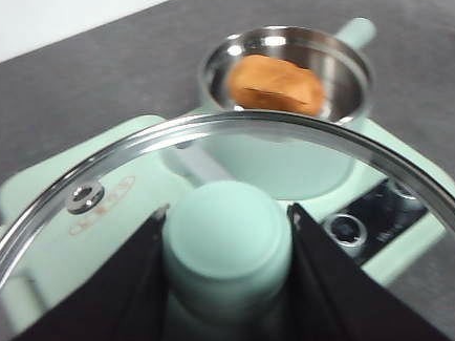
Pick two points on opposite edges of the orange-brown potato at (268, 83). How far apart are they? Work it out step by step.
True size: about 9.0 cm
Edge pixels: (228, 78), (323, 90)
Size in the image = sqrt((323 - 228)^2 + (90 - 78)^2) = 96 px
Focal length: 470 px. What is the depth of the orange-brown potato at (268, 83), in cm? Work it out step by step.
Distance = focal length * true size / size in the image = 470 * 9.0 / 96 = 44.1 cm
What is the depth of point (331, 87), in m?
0.47
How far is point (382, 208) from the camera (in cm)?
41.0
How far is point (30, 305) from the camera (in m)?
0.15
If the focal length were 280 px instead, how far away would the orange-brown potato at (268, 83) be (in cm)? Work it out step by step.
Distance = focal length * true size / size in the image = 280 * 9.0 / 96 = 26.2 cm
